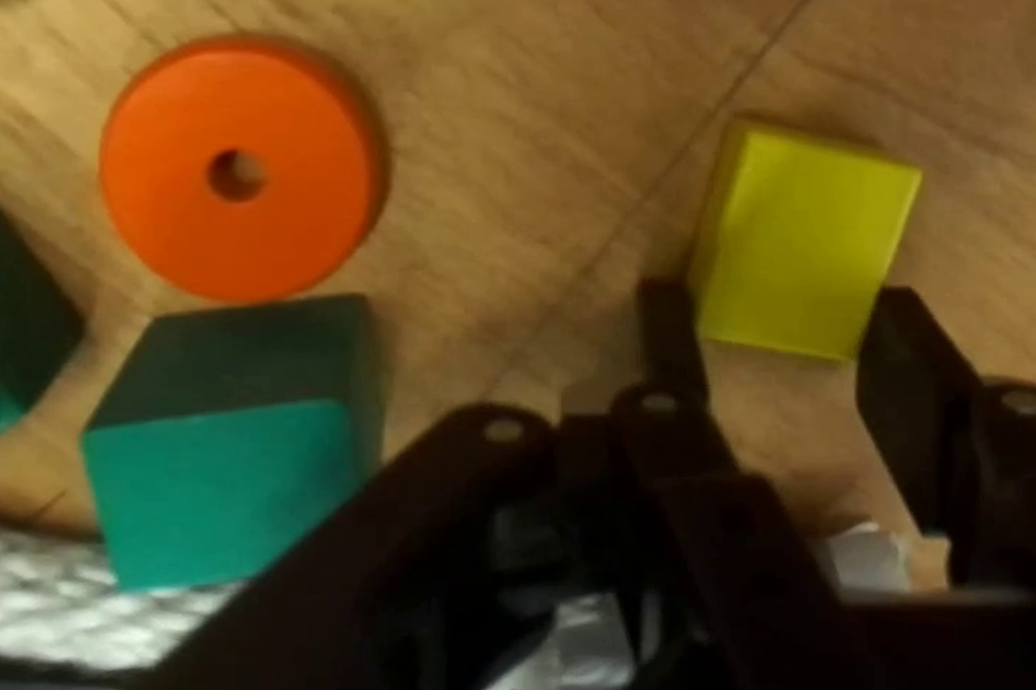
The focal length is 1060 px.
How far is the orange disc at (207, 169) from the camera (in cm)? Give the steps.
True size: about 3.6 cm
Endpoints: (100, 169), (378, 169)
Apparent size = 378 - 100 = 278 px
Depth = focal length * true size / apparent size = 1060 * 3.6 / 278 = 13.7 cm
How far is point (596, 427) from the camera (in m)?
0.130
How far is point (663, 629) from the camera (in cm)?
10.2
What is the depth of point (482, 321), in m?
0.168
